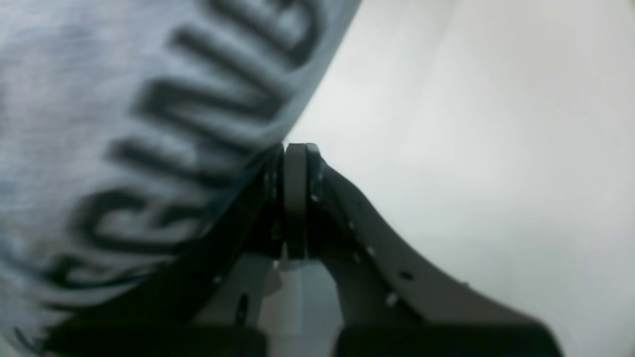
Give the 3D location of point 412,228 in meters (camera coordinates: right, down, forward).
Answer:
(0.045, 0.024, 0.130)

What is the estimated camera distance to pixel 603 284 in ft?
0.442

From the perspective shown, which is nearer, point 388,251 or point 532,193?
point 388,251

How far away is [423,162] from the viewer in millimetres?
125

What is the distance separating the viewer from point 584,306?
0.137m

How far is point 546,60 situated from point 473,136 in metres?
0.044

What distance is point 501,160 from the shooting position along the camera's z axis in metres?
0.125

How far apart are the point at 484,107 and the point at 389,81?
0.045 m

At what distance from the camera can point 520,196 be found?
128 mm

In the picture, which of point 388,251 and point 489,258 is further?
point 489,258

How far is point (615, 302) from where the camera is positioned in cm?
13.6

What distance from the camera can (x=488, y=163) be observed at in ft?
0.410

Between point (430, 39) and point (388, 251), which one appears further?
point (430, 39)

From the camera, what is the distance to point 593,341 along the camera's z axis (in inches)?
5.52

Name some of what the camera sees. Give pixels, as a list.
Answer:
- lettering [173,98]

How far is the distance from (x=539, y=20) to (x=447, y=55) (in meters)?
0.040

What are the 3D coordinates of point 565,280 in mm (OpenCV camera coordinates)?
(124, 51, 134)

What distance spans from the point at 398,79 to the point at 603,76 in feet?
0.298
